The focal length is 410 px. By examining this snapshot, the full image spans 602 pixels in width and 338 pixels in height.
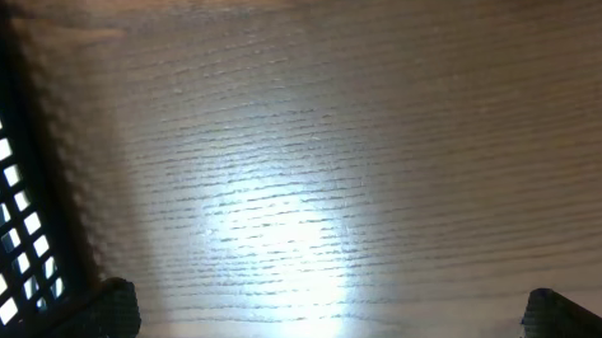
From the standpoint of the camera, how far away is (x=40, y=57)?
0.196m

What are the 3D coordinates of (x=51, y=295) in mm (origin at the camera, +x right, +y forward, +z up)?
(-120, 207, -61)

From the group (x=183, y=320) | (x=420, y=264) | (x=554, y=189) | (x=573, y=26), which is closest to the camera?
(x=573, y=26)

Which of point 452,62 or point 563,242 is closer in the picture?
point 452,62

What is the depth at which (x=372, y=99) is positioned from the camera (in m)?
0.189

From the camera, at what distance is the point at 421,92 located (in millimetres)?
186

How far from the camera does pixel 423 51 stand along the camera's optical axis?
179 mm

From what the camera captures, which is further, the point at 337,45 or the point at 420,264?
the point at 420,264

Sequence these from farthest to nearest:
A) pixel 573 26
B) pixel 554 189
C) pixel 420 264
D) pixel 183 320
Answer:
pixel 183 320
pixel 420 264
pixel 554 189
pixel 573 26

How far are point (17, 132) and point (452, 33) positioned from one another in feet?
0.667

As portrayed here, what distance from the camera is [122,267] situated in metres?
0.236

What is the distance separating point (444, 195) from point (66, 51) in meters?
0.191

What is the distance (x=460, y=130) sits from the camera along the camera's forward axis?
190mm

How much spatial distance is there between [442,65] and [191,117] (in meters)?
0.119

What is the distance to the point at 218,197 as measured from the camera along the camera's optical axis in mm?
215

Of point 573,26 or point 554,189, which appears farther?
point 554,189

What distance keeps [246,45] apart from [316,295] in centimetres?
13.9

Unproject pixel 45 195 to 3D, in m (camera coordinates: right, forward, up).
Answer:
(-0.127, 0.213, -0.013)

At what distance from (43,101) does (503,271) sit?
24.8cm

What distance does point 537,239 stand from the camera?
0.207 meters

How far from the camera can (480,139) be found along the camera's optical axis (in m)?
0.191

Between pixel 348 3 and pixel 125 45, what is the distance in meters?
0.102

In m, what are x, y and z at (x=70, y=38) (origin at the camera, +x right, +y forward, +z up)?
(-0.103, 0.191, 0.059)
